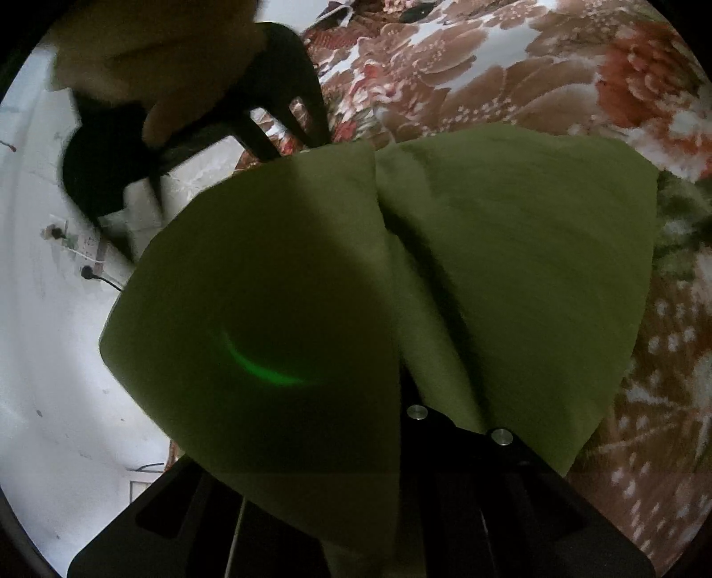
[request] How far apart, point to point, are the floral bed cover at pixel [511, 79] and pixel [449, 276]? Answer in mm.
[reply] 156 mm.
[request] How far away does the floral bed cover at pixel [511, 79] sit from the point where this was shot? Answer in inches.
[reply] 5 in.
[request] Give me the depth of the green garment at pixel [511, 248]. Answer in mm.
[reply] 104 mm.
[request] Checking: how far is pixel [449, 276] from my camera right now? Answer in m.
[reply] 0.12 m.
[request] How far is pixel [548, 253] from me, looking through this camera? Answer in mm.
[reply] 92 mm.
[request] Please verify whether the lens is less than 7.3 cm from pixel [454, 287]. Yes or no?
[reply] No.
